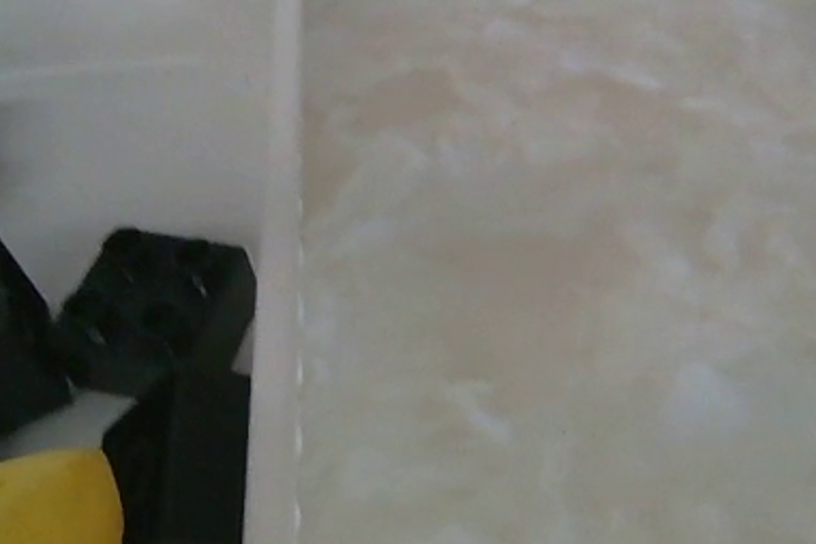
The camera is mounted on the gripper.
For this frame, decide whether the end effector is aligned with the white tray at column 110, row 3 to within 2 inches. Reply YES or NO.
NO

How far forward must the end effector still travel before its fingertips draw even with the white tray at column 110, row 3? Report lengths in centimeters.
16.2 centimeters more.

